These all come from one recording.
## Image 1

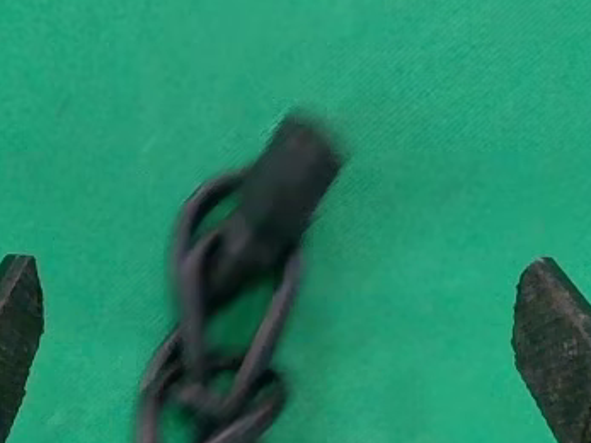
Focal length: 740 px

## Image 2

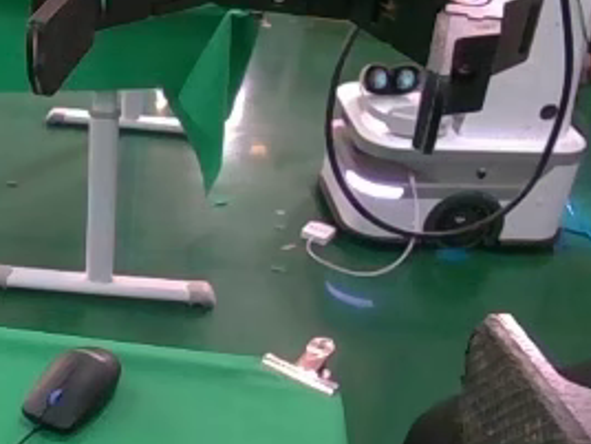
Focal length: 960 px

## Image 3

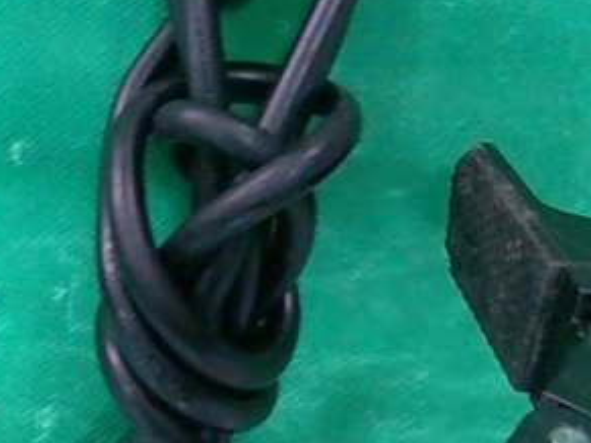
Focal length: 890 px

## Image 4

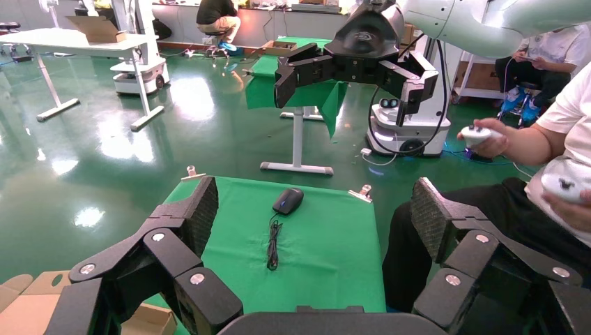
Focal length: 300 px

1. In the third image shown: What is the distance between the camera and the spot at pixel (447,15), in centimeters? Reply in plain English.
The camera sees the spot at pixel (447,15) at a depth of 17.5 centimetres.
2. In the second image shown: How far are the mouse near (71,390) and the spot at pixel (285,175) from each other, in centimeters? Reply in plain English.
In the real scene, the mouse near (71,390) and the spot at pixel (285,175) are separated by 227.2 centimetres, point to point.
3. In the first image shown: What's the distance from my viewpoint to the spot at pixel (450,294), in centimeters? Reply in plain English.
The spot at pixel (450,294) lies at roughly 23.7 centimetres from the camera.
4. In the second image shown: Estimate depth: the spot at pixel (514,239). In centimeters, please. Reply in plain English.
The z-distance from the camera to the spot at pixel (514,239) is 285.8 centimetres.
